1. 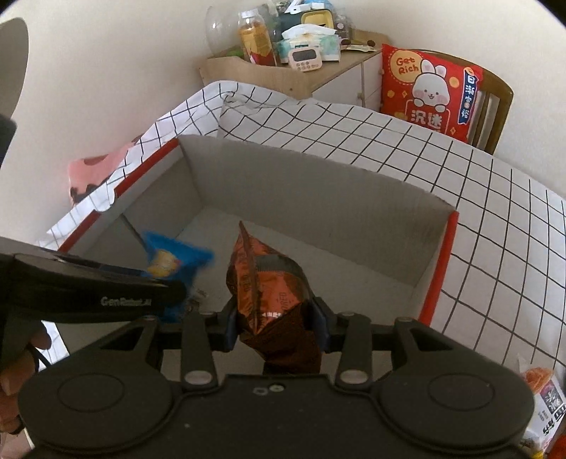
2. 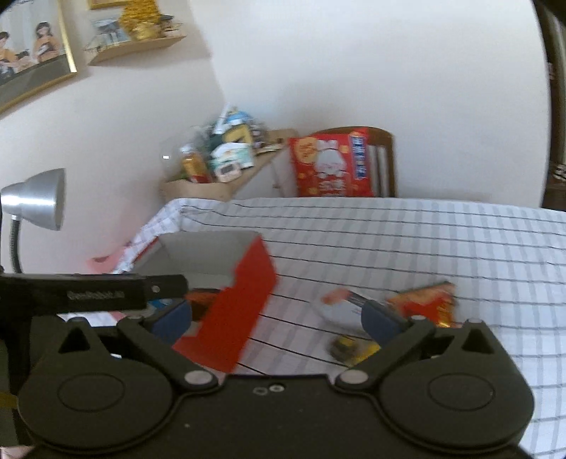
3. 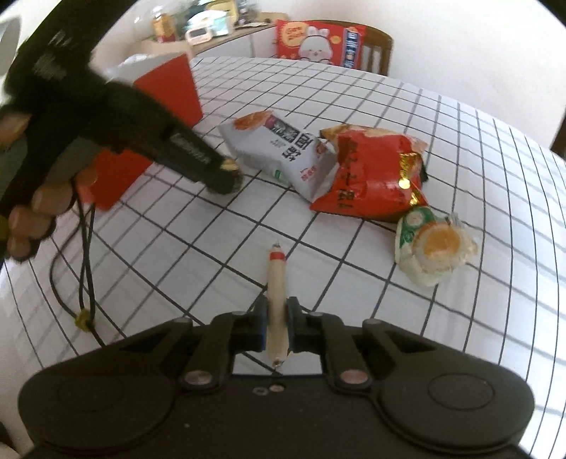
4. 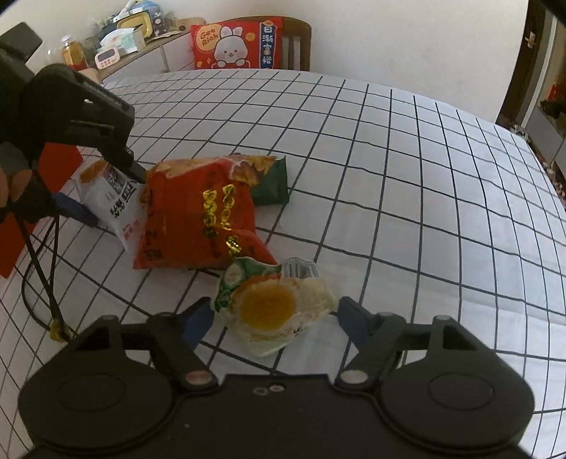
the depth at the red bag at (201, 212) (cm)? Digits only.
14.0
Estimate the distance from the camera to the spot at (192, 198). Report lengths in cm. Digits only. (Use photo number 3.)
24.4
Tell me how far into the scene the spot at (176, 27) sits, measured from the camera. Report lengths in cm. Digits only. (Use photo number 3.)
59.2
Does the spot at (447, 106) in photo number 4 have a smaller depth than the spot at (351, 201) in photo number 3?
no
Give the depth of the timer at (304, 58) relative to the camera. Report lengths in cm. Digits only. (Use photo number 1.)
50.4
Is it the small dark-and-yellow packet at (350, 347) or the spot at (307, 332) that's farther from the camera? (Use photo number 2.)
spot at (307, 332)
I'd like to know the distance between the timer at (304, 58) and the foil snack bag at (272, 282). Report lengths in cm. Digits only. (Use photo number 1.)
59.2
